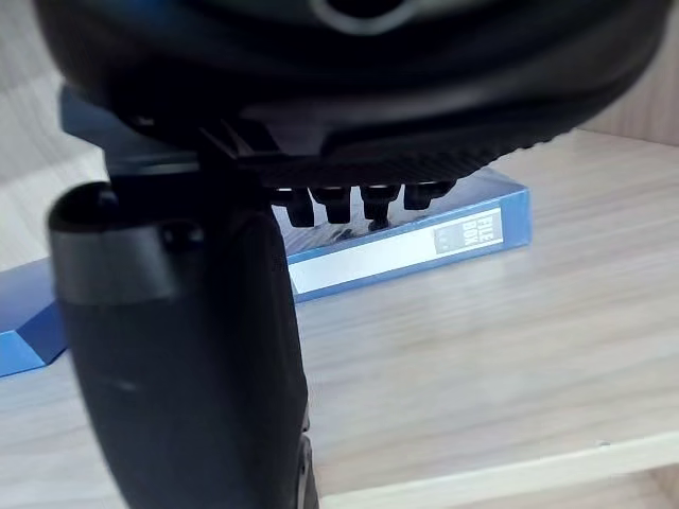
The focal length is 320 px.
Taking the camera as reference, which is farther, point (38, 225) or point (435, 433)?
point (38, 225)

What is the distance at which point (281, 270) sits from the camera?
71 millimetres

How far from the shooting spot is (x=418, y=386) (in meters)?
0.14

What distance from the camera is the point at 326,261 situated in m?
0.20

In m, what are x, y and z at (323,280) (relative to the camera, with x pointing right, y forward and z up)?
(-0.016, 0.208, -0.014)

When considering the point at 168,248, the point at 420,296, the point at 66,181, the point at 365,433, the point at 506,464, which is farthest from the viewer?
the point at 66,181

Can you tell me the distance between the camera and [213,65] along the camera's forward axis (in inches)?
1.67

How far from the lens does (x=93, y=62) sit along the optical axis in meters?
0.04

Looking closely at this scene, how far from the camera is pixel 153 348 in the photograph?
1.87 inches

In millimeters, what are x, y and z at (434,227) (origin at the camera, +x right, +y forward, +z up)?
(53, 195, 19)

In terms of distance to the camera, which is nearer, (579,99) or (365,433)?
(579,99)

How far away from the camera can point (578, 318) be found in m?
0.15

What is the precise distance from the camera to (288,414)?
67 mm

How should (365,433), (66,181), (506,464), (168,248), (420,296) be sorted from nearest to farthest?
(168,248) → (506,464) → (365,433) → (420,296) → (66,181)

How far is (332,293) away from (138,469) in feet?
0.50

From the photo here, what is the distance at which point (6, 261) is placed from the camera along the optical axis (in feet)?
1.37

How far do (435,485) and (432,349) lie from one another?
0.187 feet

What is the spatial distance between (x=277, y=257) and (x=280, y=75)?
0.118 ft

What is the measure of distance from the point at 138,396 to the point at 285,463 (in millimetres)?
34

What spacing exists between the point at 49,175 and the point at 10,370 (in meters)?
0.25

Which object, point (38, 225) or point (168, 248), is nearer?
point (168, 248)

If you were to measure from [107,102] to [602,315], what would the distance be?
186 mm

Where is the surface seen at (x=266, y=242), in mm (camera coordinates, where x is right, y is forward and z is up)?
(-17, 66, 3)
